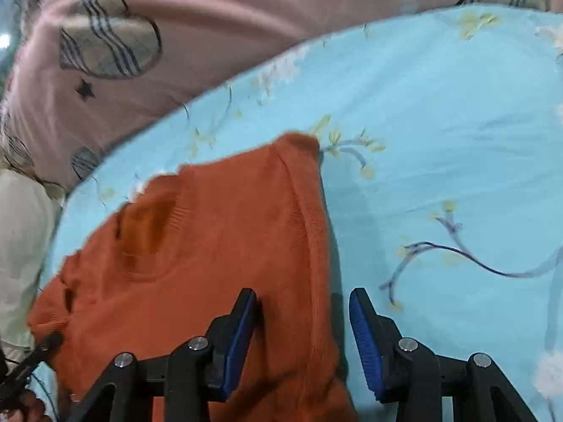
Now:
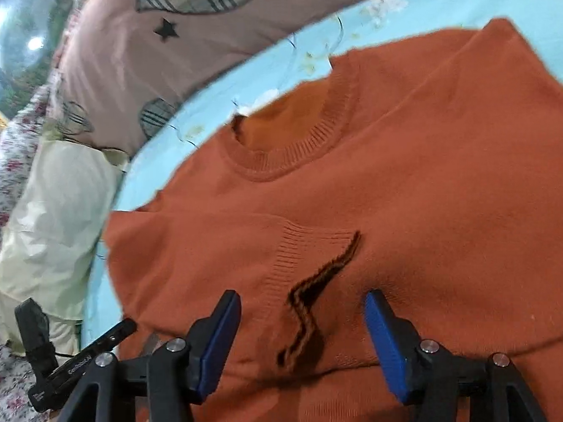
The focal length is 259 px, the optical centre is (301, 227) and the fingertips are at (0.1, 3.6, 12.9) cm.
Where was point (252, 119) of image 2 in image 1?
[128, 217]
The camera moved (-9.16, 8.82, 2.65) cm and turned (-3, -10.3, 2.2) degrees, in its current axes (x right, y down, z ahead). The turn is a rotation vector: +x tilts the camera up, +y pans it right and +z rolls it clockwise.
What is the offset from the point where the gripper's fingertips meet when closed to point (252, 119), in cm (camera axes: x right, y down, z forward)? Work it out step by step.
Match in image 1: (128, 217)
Lens distortion: too large to triangulate
Depth by eye ≈ 24.4 cm
Right of the camera ≈ -5.0 cm
Down from the camera ≈ -11.1 cm
From the fingertips = (right, down, depth) - fingertips = (-5.0, -11.1, 24.4) - (0.1, 3.6, 12.9) = (-5.1, -14.7, 11.5) cm
Between the fingers? no
